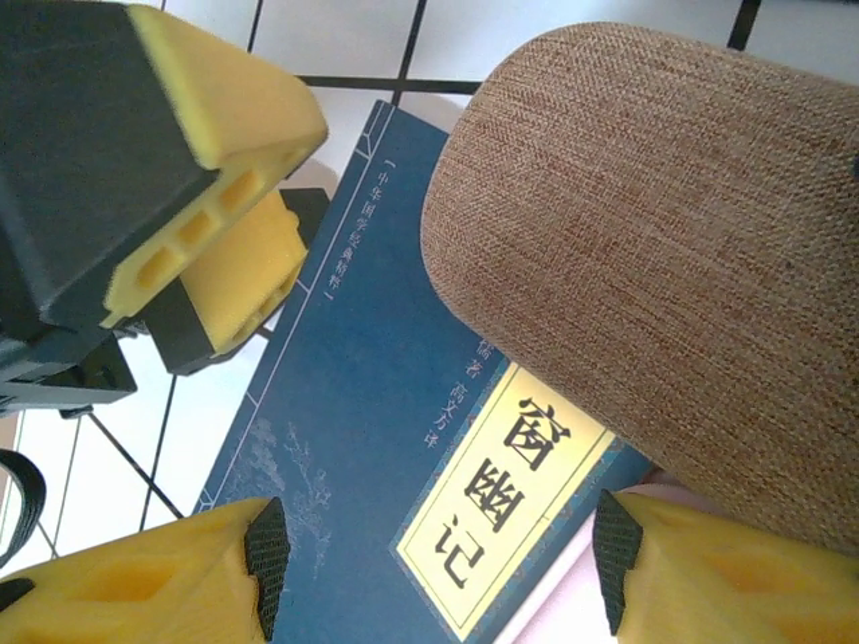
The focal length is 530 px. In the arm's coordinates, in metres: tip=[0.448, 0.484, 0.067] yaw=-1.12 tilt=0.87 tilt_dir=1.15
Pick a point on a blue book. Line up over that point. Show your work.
Blue book: pixel (336, 404)
Where the gripper would land: (544, 492)
Offset right in the image ≈ -0.070 m
Offset up in the image ≈ 0.023 m
Image right, in the arm's axes = (cos(yaw), sin(yaw)) = (cos(-1.12), sin(-1.12)) = (0.436, -0.900)
Image up, in the arm's axes = (-sin(yaw), cos(yaw)) = (0.900, 0.436)
Move = offset right · image right + offset up · image up = -0.070 · (0.436, -0.900) + 0.023 · (0.900, 0.436) = (-0.010, 0.073) m
Target = tip + move = (0.448, 0.484) + (-0.010, 0.073) = (0.438, 0.557) m
Distance to move = √((-0.010)² + 0.073²) = 0.074 m
Lined up already (within 0.02 m)? 0.074 ≥ 0.02, so no
